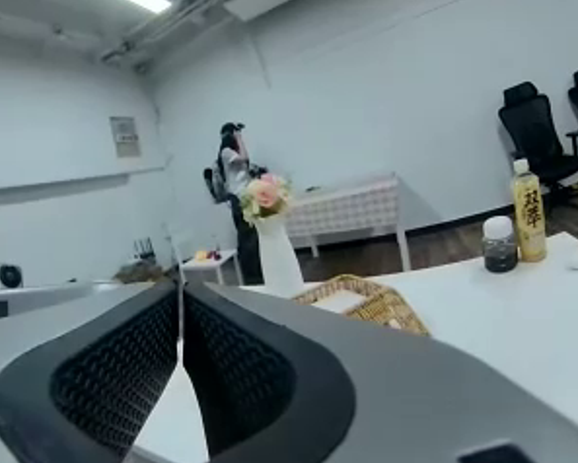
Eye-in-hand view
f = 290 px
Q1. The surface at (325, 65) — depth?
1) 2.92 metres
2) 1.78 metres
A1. 1) 2.92 metres

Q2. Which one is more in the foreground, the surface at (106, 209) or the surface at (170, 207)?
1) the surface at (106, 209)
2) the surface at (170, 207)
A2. 1) the surface at (106, 209)

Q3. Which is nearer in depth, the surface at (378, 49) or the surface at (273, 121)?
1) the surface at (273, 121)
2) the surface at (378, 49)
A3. 2) the surface at (378, 49)

